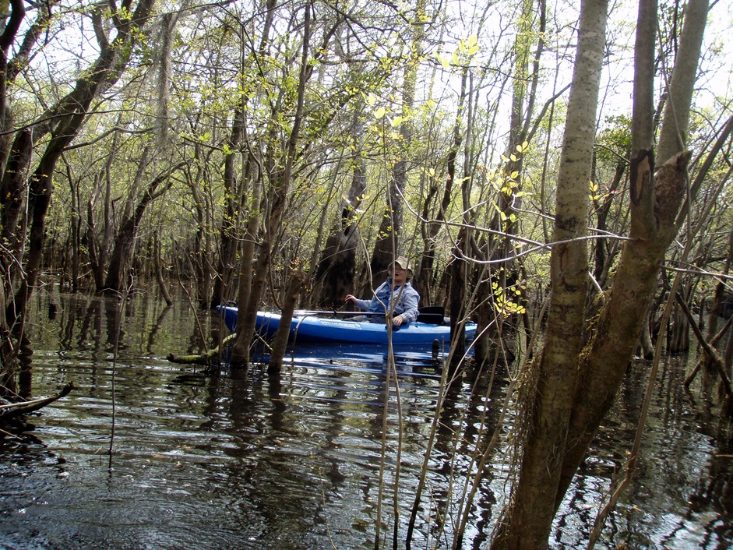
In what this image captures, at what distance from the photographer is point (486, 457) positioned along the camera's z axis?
2787 millimetres

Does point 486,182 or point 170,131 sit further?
point 170,131

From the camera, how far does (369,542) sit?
3291 mm

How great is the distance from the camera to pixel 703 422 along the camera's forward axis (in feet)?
23.3

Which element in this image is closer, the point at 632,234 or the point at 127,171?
the point at 632,234

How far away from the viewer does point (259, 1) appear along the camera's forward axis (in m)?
7.61

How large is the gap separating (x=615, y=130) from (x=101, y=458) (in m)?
8.81

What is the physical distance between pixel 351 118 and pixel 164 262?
23.1 m

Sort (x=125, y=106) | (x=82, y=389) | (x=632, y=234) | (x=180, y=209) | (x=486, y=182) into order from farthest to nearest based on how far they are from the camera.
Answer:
(x=180, y=209) > (x=125, y=106) > (x=82, y=389) > (x=486, y=182) > (x=632, y=234)

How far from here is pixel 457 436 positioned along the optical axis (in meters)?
3.05

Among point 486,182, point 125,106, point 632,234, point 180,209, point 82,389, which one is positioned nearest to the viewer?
point 632,234

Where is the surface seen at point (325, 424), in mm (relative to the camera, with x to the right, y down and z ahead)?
(-379, 1376, 5508)

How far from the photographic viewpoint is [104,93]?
25.4ft

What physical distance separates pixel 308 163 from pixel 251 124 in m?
0.78

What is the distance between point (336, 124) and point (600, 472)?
4.64 metres

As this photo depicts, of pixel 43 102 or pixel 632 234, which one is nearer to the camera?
pixel 632 234

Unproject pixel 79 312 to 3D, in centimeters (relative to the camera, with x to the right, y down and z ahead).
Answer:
(-606, 80, 1265)

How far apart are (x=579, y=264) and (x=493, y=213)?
2.12 m

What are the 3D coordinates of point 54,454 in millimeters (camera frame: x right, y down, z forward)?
(-2140, 1230, 4115)

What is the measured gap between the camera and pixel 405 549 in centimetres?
323

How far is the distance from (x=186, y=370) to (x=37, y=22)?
4.24 meters

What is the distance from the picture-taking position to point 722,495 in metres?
4.56

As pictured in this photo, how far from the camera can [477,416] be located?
21.1ft
